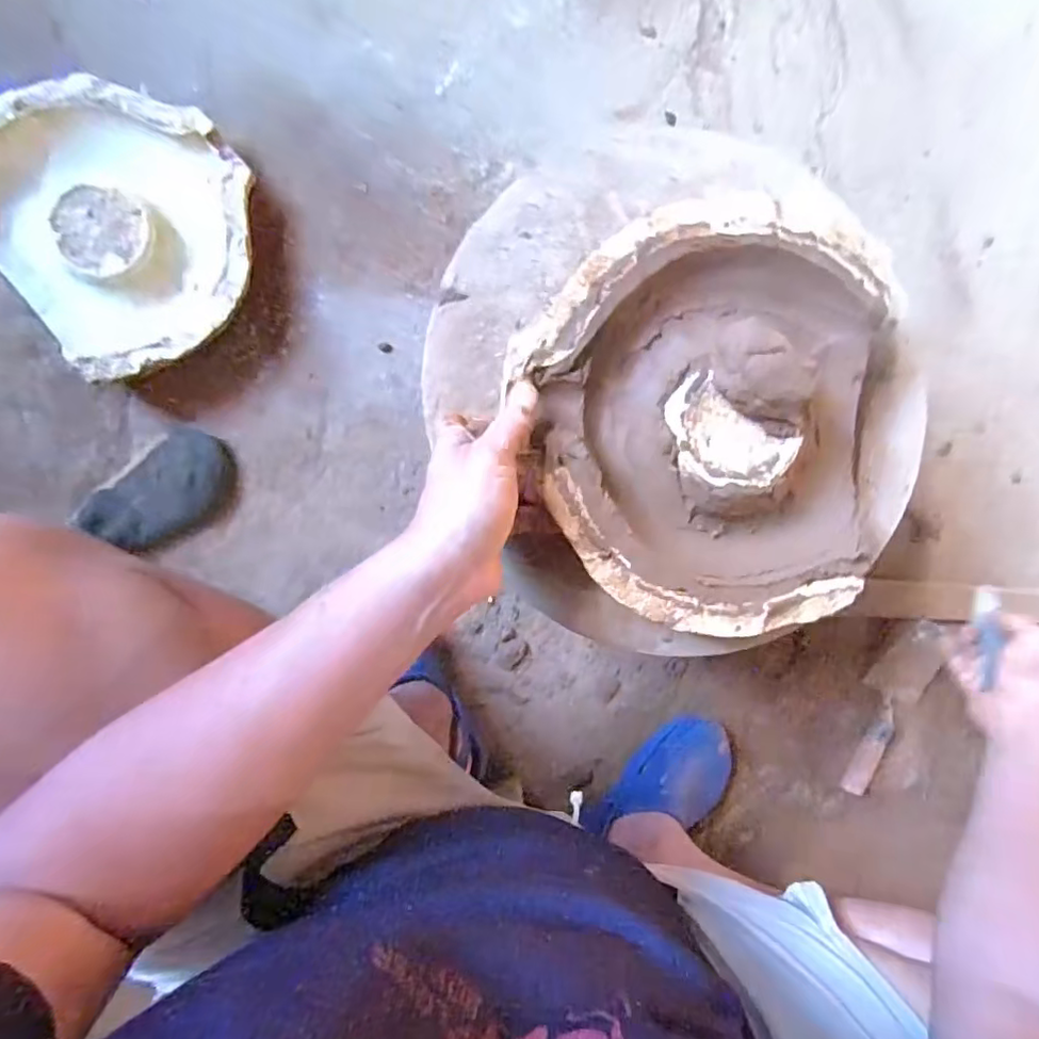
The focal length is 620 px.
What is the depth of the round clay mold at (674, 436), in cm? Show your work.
Endpoints: (716, 195), (713, 642)
Real size: about 30.7 cm
Size in pixels = sqrt((716 - 713)^2 + (642 - 195)^2) = 447 px
Distance from the camera = focal length * real size / size in pixels = 620 * 30.7 / 447 = 42.6 cm
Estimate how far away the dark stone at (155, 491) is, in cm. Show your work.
Endpoints: (104, 542), (227, 443)
Real size: about 17.6 cm
Size in pixels = sqrt((227 - 104)^2 + (542 - 443)^2) = 158 px
Distance from the camera = focal length * real size / size in pixels = 620 * 17.6 / 158 = 69.1 cm
